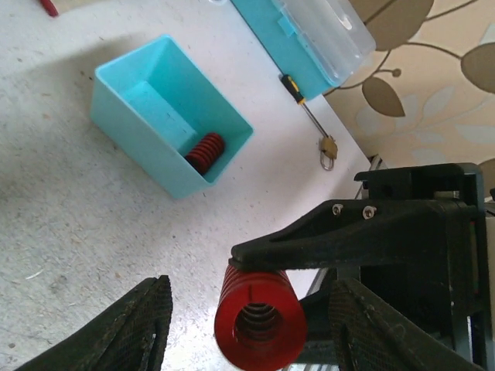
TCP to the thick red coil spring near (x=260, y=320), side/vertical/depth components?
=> 0.2 cm right, 1.6 cm down, 0.4 cm forward.
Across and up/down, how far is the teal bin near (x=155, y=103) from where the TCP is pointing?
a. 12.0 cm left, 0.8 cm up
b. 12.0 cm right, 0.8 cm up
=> a
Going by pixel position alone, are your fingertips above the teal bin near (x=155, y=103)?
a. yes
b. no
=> b
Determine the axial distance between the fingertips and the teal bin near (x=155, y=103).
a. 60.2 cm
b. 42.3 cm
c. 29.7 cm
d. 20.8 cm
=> c
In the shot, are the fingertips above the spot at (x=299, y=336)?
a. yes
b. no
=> a
